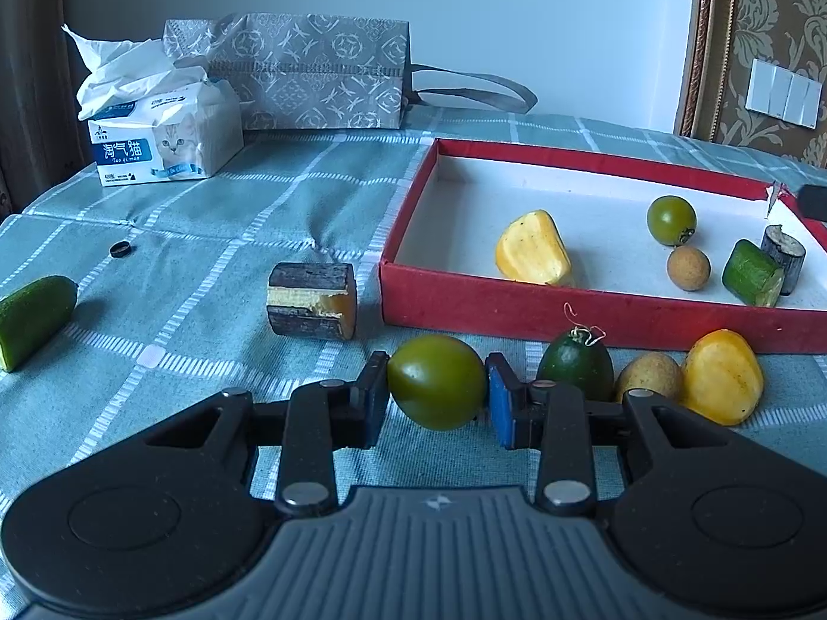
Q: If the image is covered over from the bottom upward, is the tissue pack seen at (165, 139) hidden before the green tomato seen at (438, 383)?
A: no
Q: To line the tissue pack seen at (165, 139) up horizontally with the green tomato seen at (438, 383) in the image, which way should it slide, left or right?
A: right
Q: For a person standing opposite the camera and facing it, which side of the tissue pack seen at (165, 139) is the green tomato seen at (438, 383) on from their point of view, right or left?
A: left
